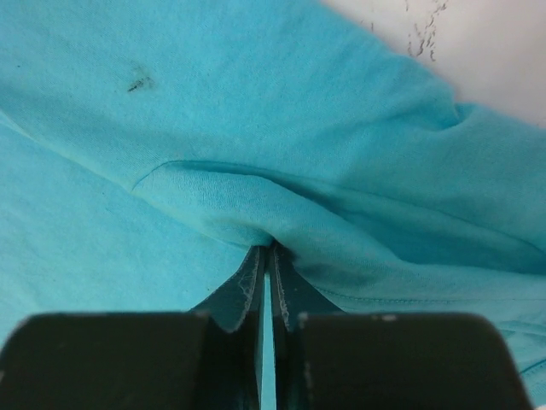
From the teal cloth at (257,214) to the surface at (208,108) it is 4.6 cm.
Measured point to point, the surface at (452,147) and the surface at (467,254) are 4.7 cm apart.
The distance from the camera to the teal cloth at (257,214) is 12.8 cm.
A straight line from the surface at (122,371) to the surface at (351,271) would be 11.0 cm long.
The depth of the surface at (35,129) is 13.7 cm.
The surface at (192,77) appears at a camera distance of 12.9 cm.
